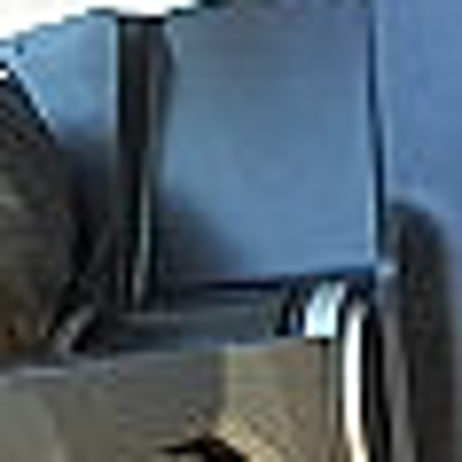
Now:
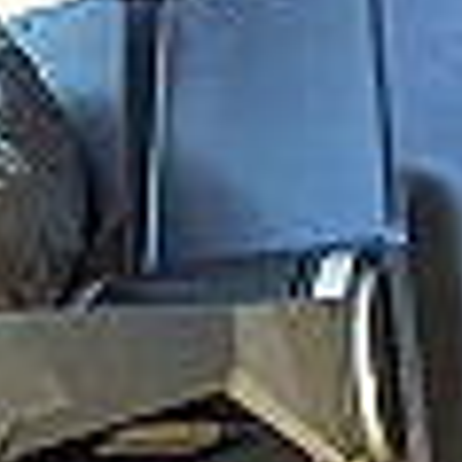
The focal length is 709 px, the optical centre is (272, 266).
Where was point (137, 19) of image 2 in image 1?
[130, 43]
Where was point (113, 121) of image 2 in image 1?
[105, 146]
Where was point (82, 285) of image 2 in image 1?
[74, 309]
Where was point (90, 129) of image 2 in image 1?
[81, 154]
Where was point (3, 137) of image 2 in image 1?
[1, 174]
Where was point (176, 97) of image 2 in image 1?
[171, 127]
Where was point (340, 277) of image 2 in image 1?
[331, 311]
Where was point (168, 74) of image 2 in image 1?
[163, 103]
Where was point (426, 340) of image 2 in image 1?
[418, 376]
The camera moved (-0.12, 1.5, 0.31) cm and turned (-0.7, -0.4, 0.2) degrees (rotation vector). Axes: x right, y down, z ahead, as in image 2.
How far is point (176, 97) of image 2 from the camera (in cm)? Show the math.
Match in image 1: (171, 127)
Lens distortion: small
Without the rotation = (171, 127) rotated by (0.7, 0.4, -0.2) degrees = (175, 118)
Parallax in y = 118 - 97 = 21 px
Pixels from centre = 118 - 266 = -148 px
Depth = (focal length × move down - pixels from centre × move ahead) / parallax = (709 × 1.5 - (-148) × 0.31) / 21 = (1063.5 - (-45.88)) / 21 = 1109.38 / 21 = 52.8 cm
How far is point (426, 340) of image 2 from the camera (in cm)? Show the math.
Match in image 1: (418, 376)
Lens distortion: small
Without the rotation = (418, 376) rotated by (0.7, 0.4, -0.2) degrees = (423, 367)
Parallax in y = 367 - 340 = 27 px
Pixels from centre = 367 - 266 = 101 px
Depth = (focal length × move down - pixels from centre × move ahead) / parallax = (709 × 1.5 - 101 × 0.31) / 27 = (1063.5 - 31.31) / 27 = 1032.19 / 27 = 38.2 cm
